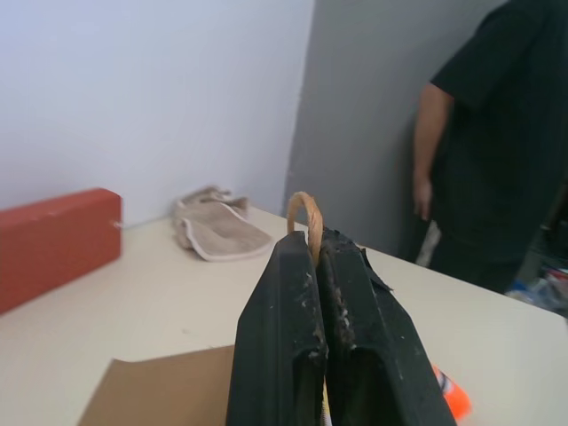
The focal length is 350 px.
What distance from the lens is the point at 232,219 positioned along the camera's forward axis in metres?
0.735

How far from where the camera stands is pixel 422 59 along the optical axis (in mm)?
899

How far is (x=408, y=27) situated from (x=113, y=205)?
817 millimetres

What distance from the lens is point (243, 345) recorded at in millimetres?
61

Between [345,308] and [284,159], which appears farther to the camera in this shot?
[284,159]

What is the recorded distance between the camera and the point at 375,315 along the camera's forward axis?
6.2 cm

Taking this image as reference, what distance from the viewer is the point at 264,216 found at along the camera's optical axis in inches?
33.46

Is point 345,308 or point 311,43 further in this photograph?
point 311,43

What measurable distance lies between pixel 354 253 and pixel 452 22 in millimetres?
1006

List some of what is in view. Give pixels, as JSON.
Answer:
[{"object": "person", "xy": [497, 151]}]

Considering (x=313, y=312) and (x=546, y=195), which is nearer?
(x=313, y=312)

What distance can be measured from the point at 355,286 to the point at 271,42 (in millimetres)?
898

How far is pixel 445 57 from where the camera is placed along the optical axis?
2.915 feet

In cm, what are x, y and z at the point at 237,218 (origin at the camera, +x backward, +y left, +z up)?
(-74.1, 9.8, -1.1)

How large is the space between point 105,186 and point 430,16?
854mm

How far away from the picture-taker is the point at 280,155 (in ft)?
3.463

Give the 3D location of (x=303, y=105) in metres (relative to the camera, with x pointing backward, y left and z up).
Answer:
(-1.044, -0.057, 0.323)

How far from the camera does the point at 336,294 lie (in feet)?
0.217
